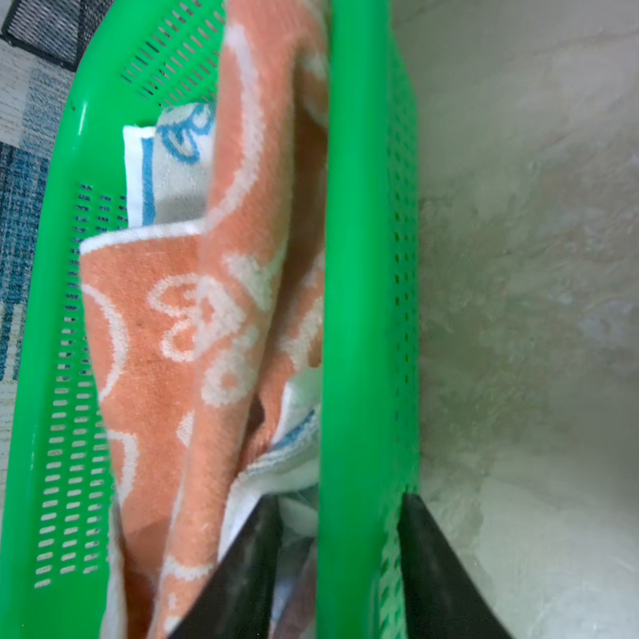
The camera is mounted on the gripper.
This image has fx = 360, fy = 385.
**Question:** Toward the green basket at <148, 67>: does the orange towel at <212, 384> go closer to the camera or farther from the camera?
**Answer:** farther

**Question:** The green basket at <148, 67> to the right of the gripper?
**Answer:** no

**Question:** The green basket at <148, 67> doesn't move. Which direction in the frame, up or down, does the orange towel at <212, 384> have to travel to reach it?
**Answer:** up

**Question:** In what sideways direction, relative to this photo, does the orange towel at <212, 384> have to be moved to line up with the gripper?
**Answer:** right

